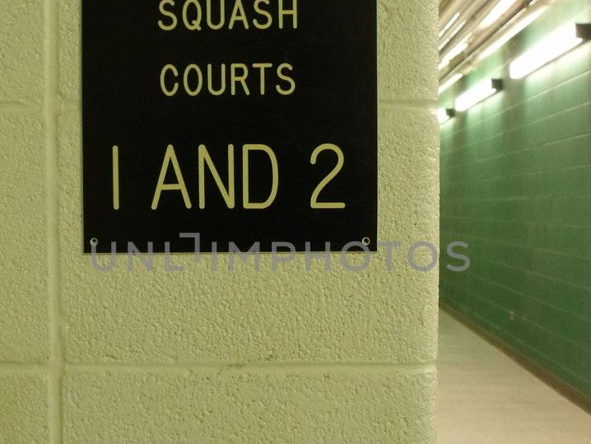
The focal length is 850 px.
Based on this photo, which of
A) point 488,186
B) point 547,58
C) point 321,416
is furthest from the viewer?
point 488,186

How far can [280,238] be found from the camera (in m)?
1.14

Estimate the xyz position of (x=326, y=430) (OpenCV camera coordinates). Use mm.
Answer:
(41, 280, 1130)

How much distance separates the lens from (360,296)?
114 centimetres

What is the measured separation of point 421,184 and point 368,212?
0.26ft

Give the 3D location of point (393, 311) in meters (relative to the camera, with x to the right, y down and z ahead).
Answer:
(0.13, 0.12, 1.13)

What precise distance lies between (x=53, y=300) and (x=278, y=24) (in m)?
0.48

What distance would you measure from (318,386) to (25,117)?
1.75 ft

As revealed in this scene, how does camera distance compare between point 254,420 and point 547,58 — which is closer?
point 254,420

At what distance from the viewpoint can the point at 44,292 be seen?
114 cm

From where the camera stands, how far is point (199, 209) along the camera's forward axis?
1.14 metres

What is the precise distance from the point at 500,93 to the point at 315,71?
669 cm

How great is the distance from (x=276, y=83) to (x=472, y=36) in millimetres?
6271

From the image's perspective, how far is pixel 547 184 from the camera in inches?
243

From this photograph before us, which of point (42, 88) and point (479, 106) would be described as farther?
point (479, 106)

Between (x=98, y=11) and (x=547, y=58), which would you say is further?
(x=547, y=58)

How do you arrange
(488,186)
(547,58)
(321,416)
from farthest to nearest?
(488,186), (547,58), (321,416)

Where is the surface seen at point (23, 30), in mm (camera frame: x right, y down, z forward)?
(-365, -256, 1139)

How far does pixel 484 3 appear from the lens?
5745 millimetres

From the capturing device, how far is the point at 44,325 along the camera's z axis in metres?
1.14

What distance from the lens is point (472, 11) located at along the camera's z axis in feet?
20.0

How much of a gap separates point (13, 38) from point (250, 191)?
0.38 metres

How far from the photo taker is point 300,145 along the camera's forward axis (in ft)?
3.75
